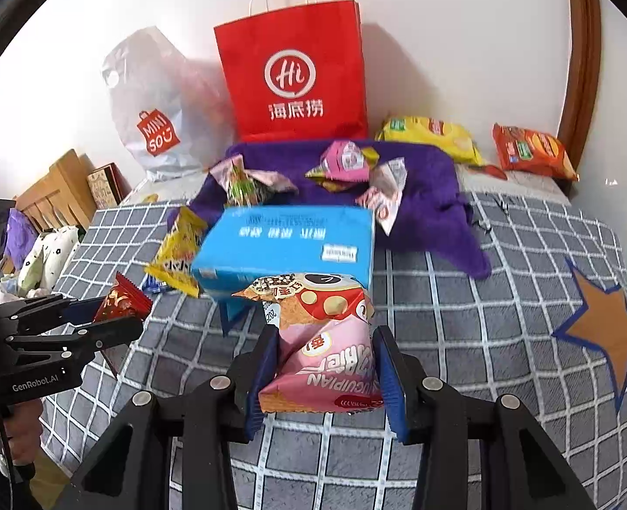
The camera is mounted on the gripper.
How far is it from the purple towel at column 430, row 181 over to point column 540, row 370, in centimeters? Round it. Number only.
27
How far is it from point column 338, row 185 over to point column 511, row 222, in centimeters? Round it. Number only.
24
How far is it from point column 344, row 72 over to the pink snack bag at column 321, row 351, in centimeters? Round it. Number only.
40
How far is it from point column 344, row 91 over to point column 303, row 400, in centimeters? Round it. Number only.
42
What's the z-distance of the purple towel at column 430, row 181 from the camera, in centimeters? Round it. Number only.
33
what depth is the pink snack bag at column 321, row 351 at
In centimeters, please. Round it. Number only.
10
